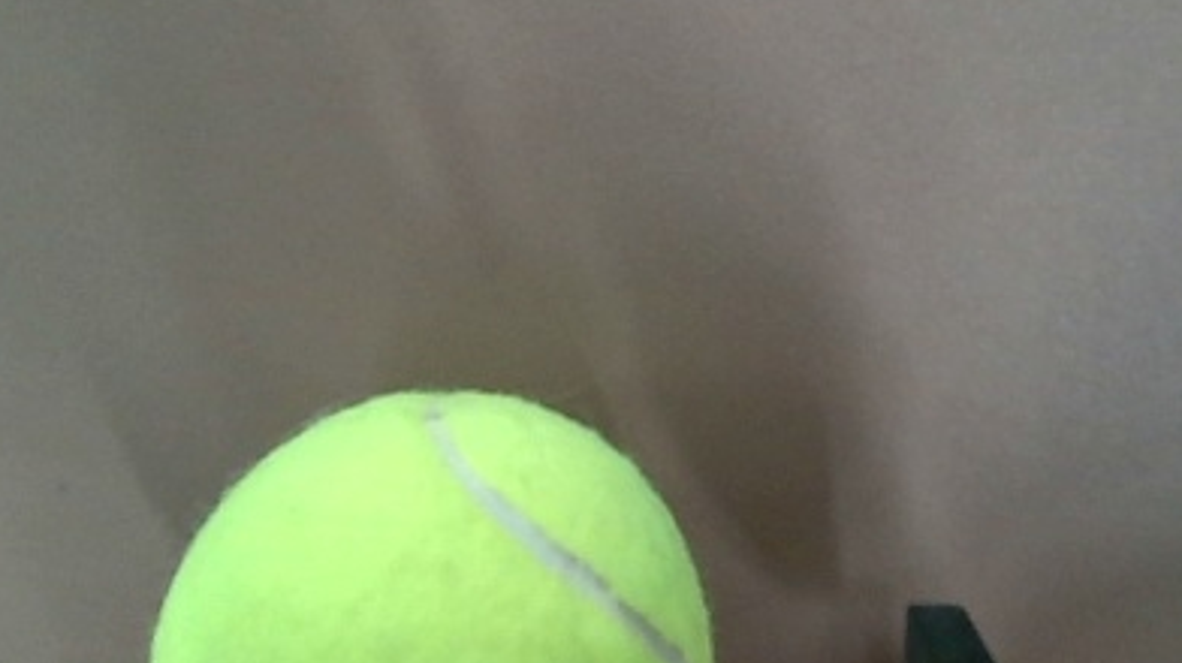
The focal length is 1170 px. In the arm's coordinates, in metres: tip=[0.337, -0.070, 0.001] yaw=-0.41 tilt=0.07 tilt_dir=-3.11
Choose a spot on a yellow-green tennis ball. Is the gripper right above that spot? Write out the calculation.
Yellow-green tennis ball: pixel (438, 616)
Spot straight below the gripper: (572, 631)
Offset right in the image ≈ -0.010 m
Offset up in the image ≈ 0.022 m
Image right, in the arm's axes = (cos(yaw), sin(yaw)) = (cos(-0.41), sin(-0.41)) = (0.917, -0.399)
Image up, in the arm's axes = (-sin(yaw), cos(yaw)) = (0.399, 0.917)
Move = offset right × image right + offset up × image up = -0.010 × (0.917, -0.399) + 0.022 × (0.399, 0.917) = (0.000, 0.024) m
Goal = tip + move = (0.337, -0.070) + (0.000, 0.024) = (0.337, -0.046) m
Length of the move = √(0.000² + 0.024²) = 0.024 m
Lined up (within 0.02 m)? 0.024 ≥ 0.02, so no
